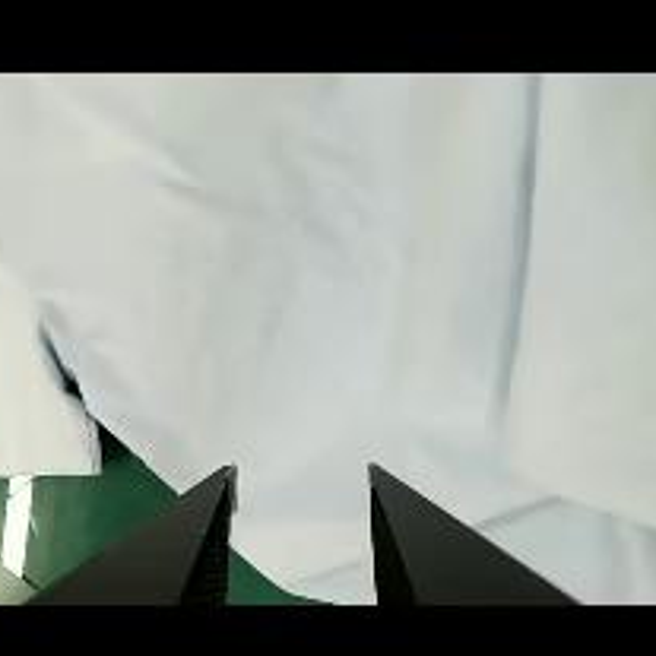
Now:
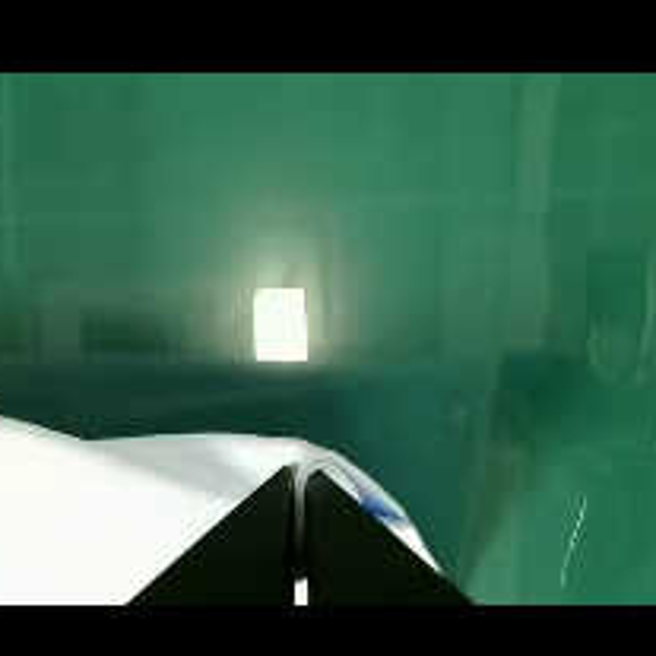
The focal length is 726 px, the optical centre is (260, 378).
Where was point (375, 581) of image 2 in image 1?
on the gripper
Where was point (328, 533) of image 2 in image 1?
on the gripper
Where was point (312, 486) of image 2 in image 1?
on the gripper
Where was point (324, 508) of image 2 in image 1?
on the gripper
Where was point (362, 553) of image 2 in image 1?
on the gripper
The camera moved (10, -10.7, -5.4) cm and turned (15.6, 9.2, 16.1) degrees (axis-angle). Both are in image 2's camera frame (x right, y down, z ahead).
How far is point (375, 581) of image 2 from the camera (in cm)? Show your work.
Same point in image 1: it moves with the camera, so can't triangulate
Estimated depth ~ 11.2 cm
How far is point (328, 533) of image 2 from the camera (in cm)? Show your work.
Same point in image 1: it moves with the camera, so can't triangulate
Estimated depth ~ 13.1 cm
